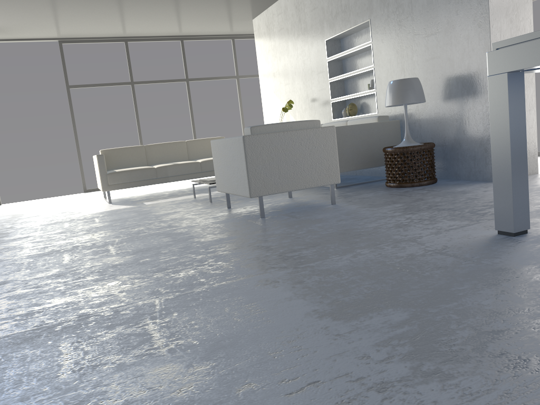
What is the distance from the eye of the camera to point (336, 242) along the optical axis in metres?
2.35

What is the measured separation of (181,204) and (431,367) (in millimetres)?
3825

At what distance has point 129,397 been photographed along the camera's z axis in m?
1.09

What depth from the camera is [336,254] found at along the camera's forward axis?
213cm

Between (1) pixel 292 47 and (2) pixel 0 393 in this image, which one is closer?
(2) pixel 0 393

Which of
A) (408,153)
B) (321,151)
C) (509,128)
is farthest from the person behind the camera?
(408,153)

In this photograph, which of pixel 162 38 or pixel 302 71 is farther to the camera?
pixel 162 38

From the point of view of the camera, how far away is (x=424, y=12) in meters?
4.22

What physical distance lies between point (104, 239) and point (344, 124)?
3.06 metres

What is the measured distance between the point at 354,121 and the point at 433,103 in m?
0.97

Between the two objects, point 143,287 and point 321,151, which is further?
point 321,151

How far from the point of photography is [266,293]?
171cm

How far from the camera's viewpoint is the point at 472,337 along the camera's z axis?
1189mm

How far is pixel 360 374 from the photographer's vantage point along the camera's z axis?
107 cm

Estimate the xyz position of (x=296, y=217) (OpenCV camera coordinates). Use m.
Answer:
(0.18, 0.10, 3.23)

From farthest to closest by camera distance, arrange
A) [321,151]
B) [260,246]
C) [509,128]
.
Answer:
[321,151] > [260,246] > [509,128]

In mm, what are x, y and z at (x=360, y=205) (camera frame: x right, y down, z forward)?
(661, 21, 3399)

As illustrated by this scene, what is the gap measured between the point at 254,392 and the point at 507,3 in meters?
3.81

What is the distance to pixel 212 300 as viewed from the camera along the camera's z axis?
1.70m

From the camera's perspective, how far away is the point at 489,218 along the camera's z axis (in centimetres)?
251

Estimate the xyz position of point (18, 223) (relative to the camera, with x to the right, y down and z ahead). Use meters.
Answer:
(-2.49, 0.21, 4.64)

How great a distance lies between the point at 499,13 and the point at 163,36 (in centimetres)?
590

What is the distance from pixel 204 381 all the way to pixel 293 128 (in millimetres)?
2536
